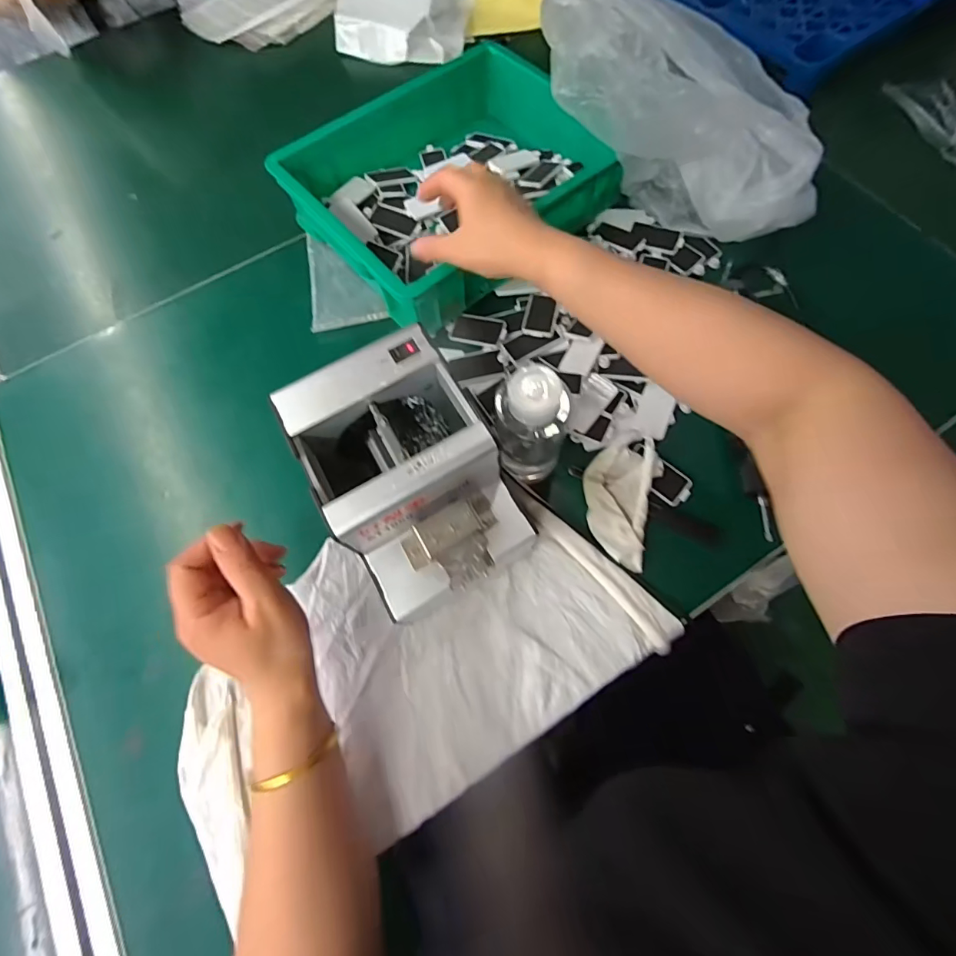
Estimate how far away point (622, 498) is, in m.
0.42
